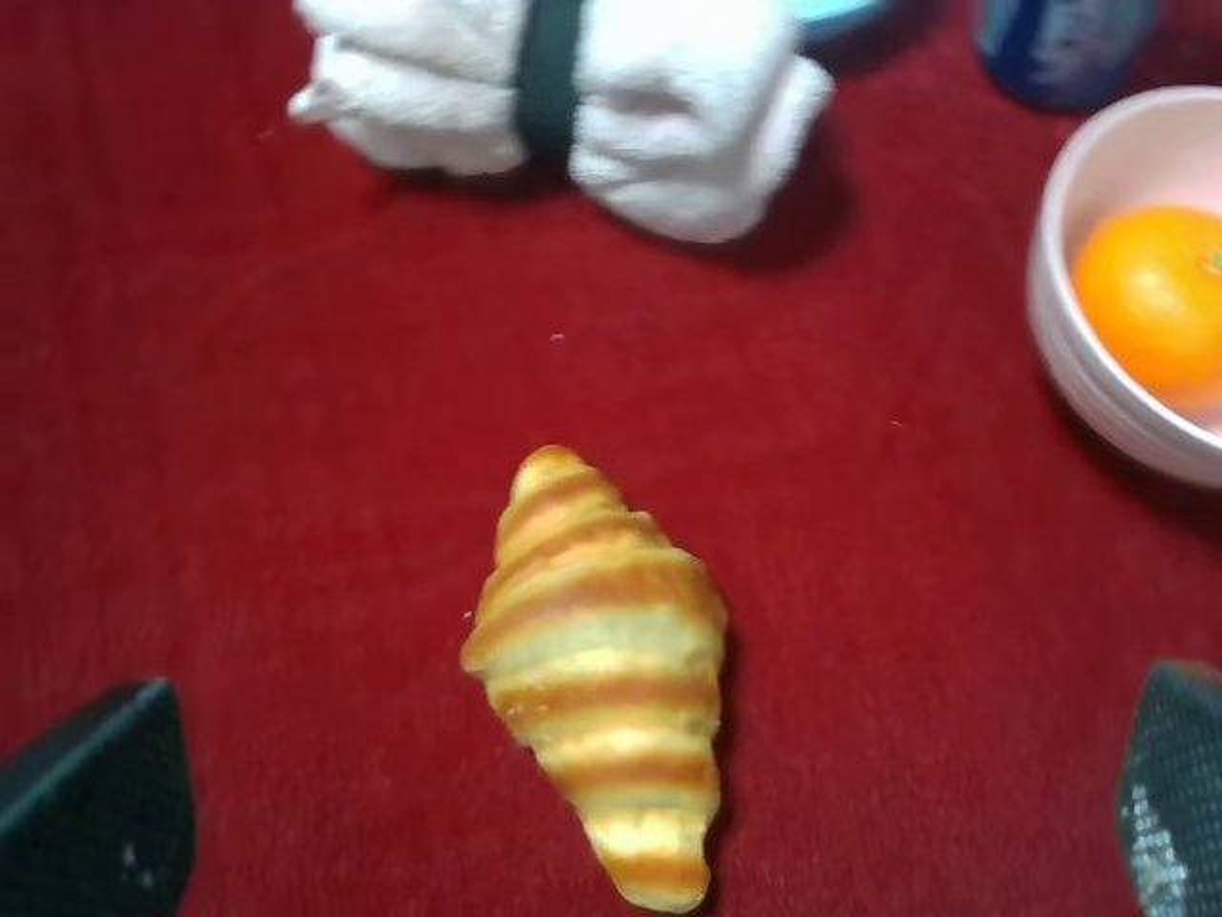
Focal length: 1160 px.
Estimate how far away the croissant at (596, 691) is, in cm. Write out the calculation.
Physical span ≈ 8.1 cm
Opposite edges: (521, 744), (724, 604)
Apparent span = √((724 − 521)² + (744 − 604)²) = 247 px
Depth = focal length × physical span ÷ apparent span = 1160 × 8.1 ÷ 247 = 38.0 cm
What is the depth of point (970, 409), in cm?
45.7
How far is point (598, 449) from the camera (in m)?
0.438
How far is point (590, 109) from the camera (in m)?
0.430
